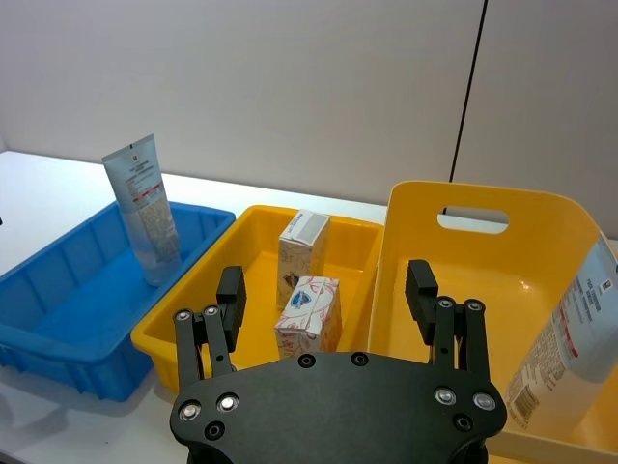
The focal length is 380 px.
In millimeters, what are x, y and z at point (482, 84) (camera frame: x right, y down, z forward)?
(207, -176, 454)

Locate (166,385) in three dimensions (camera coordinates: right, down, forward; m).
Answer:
(-0.134, 0.143, 0.349)

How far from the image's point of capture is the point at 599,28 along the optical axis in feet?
1.279

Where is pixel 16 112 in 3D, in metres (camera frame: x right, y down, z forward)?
(-0.590, -0.236, 0.753)

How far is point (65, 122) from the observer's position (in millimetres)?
726

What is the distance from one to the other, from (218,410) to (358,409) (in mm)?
39

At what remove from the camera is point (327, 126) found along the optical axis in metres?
0.557

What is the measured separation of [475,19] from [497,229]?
0.904 feet

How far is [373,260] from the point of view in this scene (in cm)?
40.6

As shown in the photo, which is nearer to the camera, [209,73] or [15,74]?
[209,73]

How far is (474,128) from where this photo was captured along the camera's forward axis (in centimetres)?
48.6

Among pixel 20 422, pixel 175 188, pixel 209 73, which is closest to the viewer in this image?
pixel 20 422

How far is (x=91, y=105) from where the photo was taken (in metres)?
0.682

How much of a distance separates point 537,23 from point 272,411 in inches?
18.91

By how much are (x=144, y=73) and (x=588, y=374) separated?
675 mm

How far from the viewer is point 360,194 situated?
2.000ft

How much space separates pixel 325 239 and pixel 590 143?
33.9 cm

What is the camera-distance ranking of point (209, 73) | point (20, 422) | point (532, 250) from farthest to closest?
point (209, 73), point (532, 250), point (20, 422)

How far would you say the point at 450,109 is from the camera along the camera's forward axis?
0.484m

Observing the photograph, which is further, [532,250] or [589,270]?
[532,250]

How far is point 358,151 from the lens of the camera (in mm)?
565

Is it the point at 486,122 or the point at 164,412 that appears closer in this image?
the point at 164,412

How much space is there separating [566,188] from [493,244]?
0.427 ft
